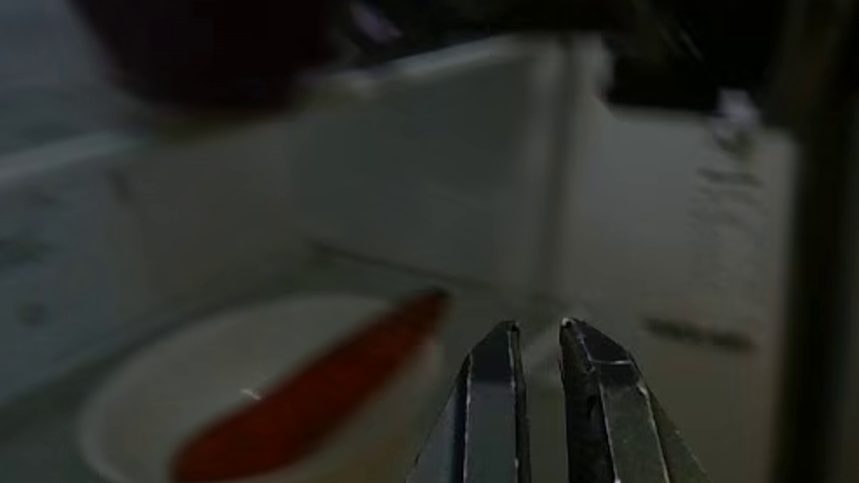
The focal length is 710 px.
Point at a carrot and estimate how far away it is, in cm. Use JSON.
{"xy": [270, 435], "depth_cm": 28.6}
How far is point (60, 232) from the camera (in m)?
0.43
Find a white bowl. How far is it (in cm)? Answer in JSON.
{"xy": [194, 375], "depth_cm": 34.5}
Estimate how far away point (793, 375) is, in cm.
39.4
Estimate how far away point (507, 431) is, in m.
0.08
